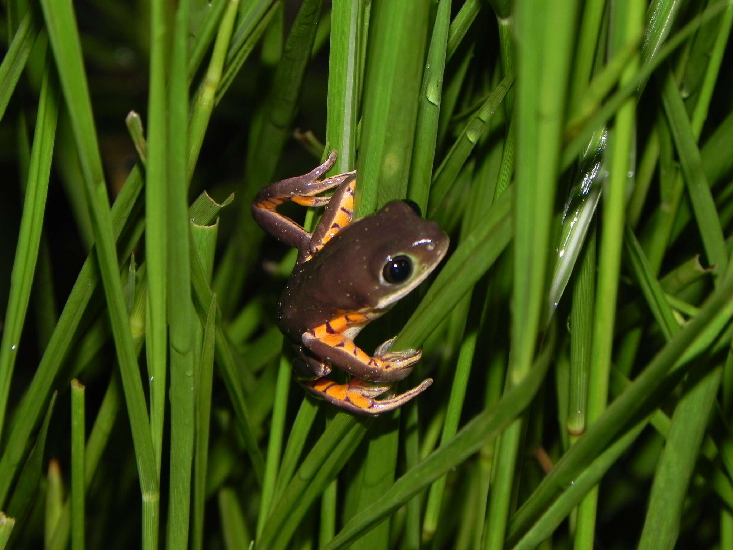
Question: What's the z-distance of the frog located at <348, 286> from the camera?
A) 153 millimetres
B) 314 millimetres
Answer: A

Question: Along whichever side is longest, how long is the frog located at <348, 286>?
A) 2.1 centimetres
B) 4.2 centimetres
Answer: B

